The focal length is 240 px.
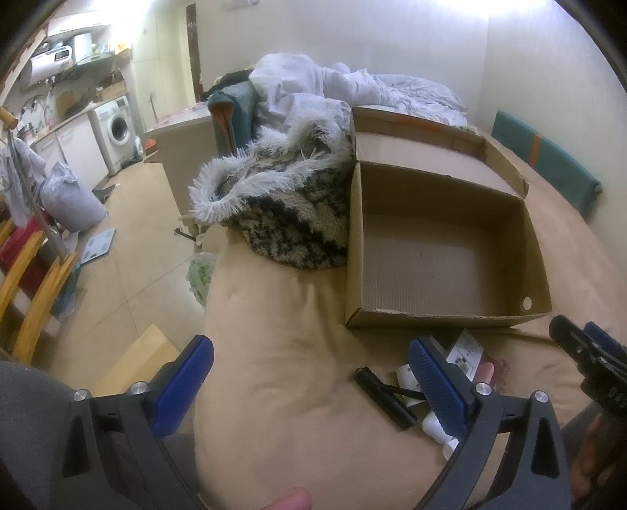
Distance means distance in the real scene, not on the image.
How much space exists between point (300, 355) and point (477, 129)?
177.9 cm

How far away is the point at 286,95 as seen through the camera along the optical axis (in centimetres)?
50.0

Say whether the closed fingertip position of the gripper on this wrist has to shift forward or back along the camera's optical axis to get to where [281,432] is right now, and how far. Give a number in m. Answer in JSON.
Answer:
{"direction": "forward", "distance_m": 0.069}

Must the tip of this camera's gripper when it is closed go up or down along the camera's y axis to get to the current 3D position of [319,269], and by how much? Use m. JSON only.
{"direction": "up", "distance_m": 0.030}

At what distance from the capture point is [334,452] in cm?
18.6

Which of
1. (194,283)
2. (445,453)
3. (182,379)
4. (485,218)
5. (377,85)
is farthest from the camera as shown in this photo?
(377,85)

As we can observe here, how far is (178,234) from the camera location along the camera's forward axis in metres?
1.104

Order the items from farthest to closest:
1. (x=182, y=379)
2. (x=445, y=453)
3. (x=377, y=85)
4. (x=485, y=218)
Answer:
(x=377, y=85)
(x=485, y=218)
(x=445, y=453)
(x=182, y=379)

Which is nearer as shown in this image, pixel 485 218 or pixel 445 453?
pixel 445 453

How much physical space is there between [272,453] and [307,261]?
0.250m

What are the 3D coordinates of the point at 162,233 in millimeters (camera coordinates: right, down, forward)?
(-795, -176, 1118)

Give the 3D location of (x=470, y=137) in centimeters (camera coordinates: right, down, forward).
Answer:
(32.2, -25.8, 35.5)

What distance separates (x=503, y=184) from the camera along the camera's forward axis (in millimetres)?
281

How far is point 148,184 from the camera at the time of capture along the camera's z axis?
1.525 meters

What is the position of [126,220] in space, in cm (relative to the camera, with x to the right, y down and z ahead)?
(-119.5, -29.9, 122.0)

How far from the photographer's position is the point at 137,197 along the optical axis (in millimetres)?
1396

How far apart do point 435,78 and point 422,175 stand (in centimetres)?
170.2

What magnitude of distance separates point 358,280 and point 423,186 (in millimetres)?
173

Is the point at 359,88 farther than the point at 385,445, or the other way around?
the point at 359,88

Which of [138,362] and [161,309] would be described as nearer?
[138,362]

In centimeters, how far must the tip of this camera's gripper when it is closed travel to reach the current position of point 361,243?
12.1

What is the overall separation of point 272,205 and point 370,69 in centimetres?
159.5

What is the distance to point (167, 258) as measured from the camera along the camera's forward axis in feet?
3.287

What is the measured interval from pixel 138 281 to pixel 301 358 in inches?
40.15

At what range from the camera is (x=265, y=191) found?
0.331m

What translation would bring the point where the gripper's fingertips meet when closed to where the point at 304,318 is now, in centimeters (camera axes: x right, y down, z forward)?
(-0.7, 2.9, 15.9)

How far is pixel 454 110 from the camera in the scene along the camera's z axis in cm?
111.5
